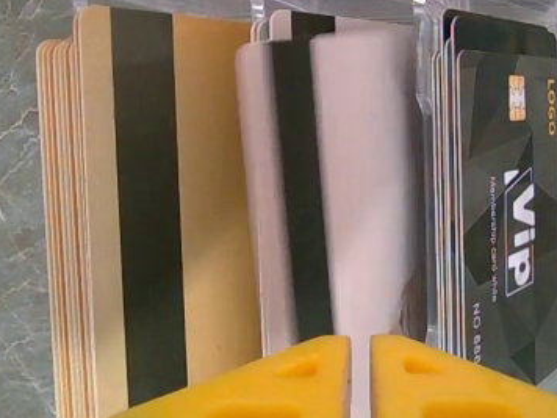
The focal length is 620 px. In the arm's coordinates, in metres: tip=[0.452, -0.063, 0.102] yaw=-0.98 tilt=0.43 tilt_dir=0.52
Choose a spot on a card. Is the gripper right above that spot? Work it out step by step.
Card: pixel (507, 91)
Spot straight below the gripper: (356, 298)
Offset right in the picture ≈ 0.036 m
Offset up in the picture ≈ 0.043 m
Picture right, in the arm's axes = (cos(yaw), sin(yaw)) = (cos(-0.98), sin(-0.98)) = (0.557, -0.830)
Picture up, in the arm's axes = (-sin(yaw), cos(yaw)) = (0.830, 0.557)
Move = offset right × picture right + offset up × picture up = 0.036 × (0.557, -0.830) + 0.043 × (0.830, 0.557) = (0.056, -0.006) m
Goal = tip + move = (0.452, -0.063) + (0.056, -0.006) = (0.508, -0.069) m
Distance to move = √(0.056² + (-0.006)²) = 0.056 m
Lined up (within 0.02 m)? 0.056 ≥ 0.02, so no
